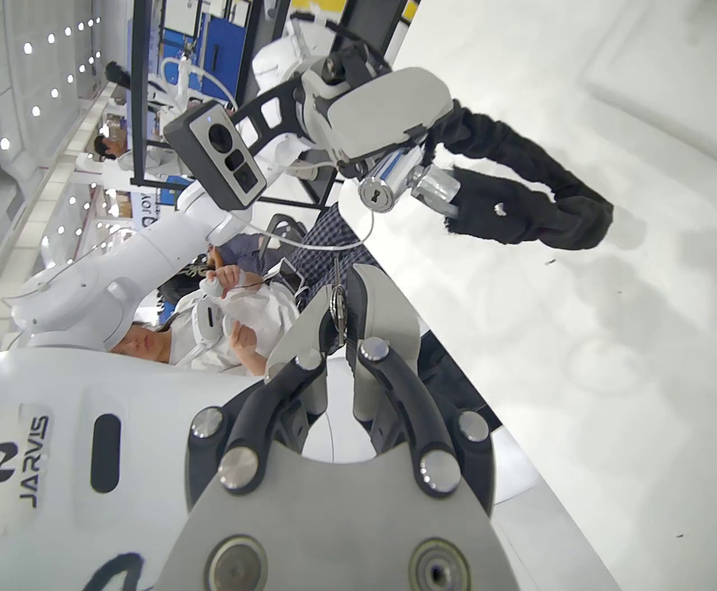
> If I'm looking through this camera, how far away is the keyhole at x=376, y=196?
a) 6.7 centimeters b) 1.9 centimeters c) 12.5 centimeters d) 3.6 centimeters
c)
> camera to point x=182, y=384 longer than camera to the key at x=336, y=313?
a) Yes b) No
a)
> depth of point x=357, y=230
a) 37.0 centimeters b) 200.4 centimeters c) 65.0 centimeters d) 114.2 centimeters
c)
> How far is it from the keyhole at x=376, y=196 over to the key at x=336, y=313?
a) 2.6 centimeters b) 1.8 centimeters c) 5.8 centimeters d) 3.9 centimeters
c)
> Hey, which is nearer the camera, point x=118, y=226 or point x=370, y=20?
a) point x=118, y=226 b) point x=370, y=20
b)
